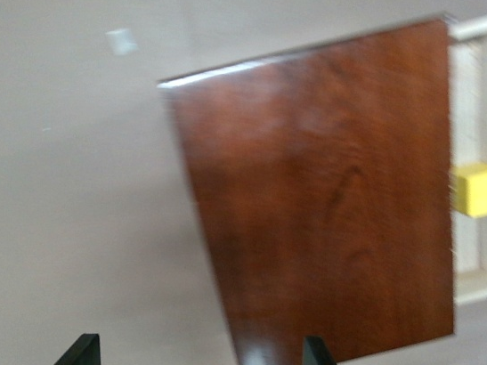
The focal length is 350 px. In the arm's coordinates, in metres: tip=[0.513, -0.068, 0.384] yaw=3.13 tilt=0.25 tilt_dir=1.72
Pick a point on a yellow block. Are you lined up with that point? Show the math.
Yellow block: at (480, 184)
Spot straight below the gripper: (205, 216)
Gap right in the picture ≈ 0.319 m
Gap up in the picture ≈ 0.007 m
Picture right, in the arm's axes = (cos(yaw), sin(yaw)) = (cos(3.13), sin(3.13)) = (-1.000, 0.012)
Picture up, in the arm's axes = (-sin(yaw), cos(yaw)) = (-0.012, -1.000)
Move = gap right × picture right + gap up × picture up = 0.319 × (-1.000, 0.012) + 0.007 × (-0.012, -1.000) = (-0.319, -0.003) m
Goal = tip + move = (0.513, -0.068) + (-0.319, -0.003) = (0.194, -0.071) m
Length of the move = √((-0.319)² + (-0.003)²) = 0.319 m
Lined up (within 0.02 m)? 0.319 ≥ 0.02, so no
